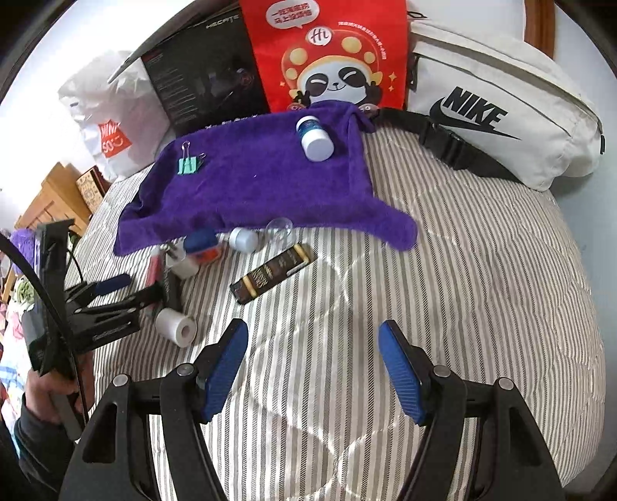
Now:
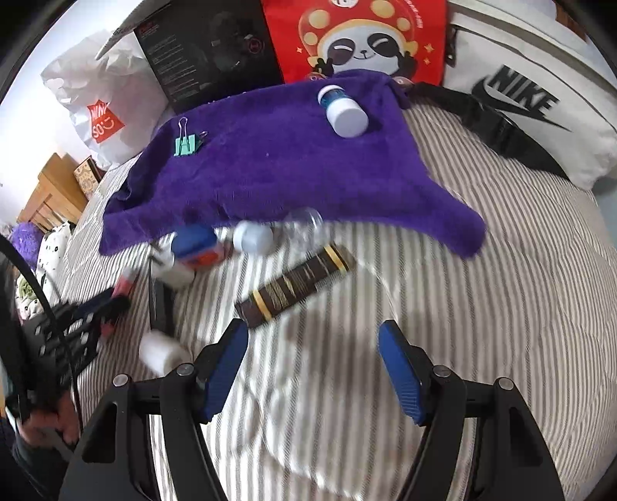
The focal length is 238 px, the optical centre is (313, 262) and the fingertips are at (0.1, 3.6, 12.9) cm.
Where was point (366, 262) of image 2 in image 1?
[324, 255]
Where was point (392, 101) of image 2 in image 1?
[356, 129]
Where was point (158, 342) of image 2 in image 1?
[170, 317]
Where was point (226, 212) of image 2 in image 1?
[224, 221]
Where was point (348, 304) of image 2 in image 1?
[309, 284]
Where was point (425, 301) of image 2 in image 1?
[367, 283]
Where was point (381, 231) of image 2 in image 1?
[336, 233]
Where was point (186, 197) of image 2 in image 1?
[191, 210]
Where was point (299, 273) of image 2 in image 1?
[275, 263]
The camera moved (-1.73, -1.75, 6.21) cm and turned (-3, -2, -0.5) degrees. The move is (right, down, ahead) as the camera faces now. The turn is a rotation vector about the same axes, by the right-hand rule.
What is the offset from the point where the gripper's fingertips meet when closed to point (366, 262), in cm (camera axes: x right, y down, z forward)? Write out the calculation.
Same point in image 1: (324, 255)
Lens distortion: small
With the camera's turn undone = (324, 255) rotated by (3, 2, 0.5) degrees = (333, 243)
Parallax in x = 333 - 366 = -33 px
Pixels from centre = 333 - 313 = 20 px
Depth = (focal length * move right - pixels from centre * move ahead) / parallax = (238 * (-1.73) - 20 * 6.21) / (-33) = (-411.74 - 124.2) / (-33) = -535.94 / (-33) = 16.2 cm
Right of the camera = (x - centre x) * depth / focal length = (366 - 313) * 16.2 / 238 = 3.6 cm
Down from the camera = (y - centre y) * depth / focal length = (262 - 262) * 16.2 / 238 = 0.0 cm
From the fingertips = (right, down, depth) - fingertips = (3.6, 0.0, 16.2) - (0.1, 3.6, 12.9) = (3.5, -3.6, 3.3) cm
If I closed now, would that point be between the fingertips? no
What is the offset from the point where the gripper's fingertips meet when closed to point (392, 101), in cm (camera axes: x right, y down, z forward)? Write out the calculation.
Same point in image 1: (356, 129)
Lens distortion: too large to triangulate
Depth ~ 19.3 cm
Right of the camera ~ 8.1 cm
Down from the camera ~ -16.4 cm
From the fingertips = (right, down, depth) - fingertips = (8.1, -16.4, 19.3) - (0.1, 3.6, 12.9) = (8.0, -20.0, 6.4) cm
If I closed now, would that point be between the fingertips? no
